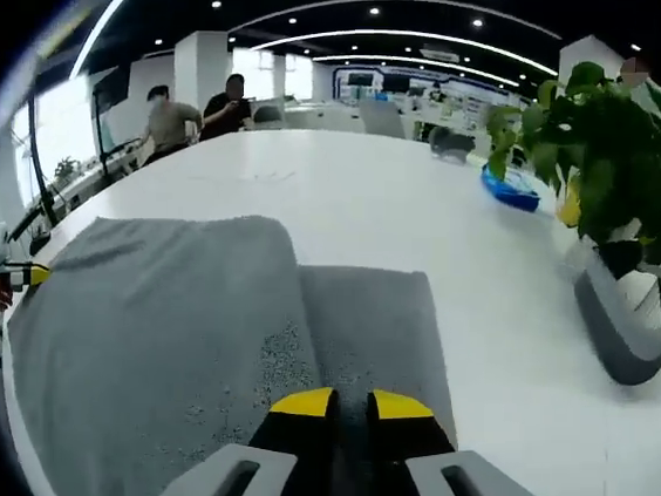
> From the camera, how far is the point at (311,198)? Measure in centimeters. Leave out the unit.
33.9
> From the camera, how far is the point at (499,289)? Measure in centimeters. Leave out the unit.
18.7
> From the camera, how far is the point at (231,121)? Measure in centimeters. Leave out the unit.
195.7
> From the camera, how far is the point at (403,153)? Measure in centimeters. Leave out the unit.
62.4
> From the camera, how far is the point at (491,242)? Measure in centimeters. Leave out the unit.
25.4
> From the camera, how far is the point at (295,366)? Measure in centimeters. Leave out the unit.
11.7
